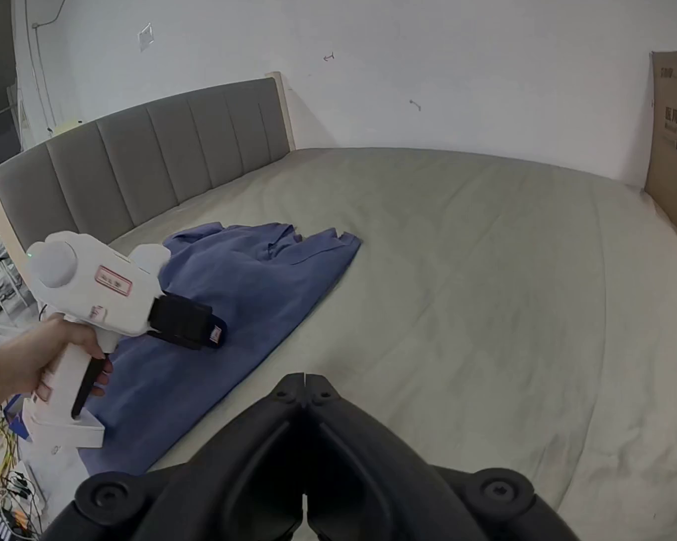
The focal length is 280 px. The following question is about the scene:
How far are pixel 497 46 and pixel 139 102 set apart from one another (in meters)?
2.434

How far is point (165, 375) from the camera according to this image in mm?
264

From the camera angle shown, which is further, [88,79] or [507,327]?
[88,79]

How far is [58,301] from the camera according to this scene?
0.141 metres

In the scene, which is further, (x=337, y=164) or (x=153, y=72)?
(x=153, y=72)

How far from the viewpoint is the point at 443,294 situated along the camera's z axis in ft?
1.119

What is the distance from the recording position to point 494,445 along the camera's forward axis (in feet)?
0.607

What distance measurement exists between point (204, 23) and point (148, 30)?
67.3 centimetres

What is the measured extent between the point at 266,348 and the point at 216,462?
24.7 centimetres

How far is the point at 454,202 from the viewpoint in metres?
0.558

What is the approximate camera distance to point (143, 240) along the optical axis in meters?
0.591

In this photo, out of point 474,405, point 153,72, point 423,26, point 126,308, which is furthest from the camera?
point 153,72

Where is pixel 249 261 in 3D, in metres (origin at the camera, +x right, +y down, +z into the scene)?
(-0.128, -0.012, 0.396)

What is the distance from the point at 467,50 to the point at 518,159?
406 mm

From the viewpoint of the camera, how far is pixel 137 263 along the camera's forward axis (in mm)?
234

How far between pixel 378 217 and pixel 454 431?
0.403 meters

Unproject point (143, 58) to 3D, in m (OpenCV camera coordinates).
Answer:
(-1.381, -1.567, 1.336)

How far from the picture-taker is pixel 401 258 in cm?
41.4

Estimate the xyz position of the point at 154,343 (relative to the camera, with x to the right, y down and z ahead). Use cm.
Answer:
(-22.7, 9.6, 29.7)

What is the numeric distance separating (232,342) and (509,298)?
341 mm

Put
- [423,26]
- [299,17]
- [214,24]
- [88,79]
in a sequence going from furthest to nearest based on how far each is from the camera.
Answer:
[88,79] > [214,24] > [299,17] > [423,26]

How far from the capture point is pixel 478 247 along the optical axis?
0.415 m

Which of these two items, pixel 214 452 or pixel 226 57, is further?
pixel 226 57
